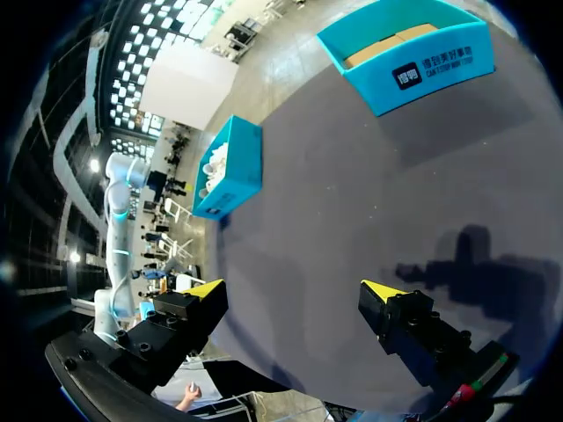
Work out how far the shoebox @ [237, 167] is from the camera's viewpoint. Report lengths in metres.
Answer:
0.56
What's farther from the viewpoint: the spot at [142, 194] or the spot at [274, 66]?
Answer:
spot at [142, 194]
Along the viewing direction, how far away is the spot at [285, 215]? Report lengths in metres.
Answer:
0.50
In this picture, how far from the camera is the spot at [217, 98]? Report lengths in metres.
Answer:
4.57
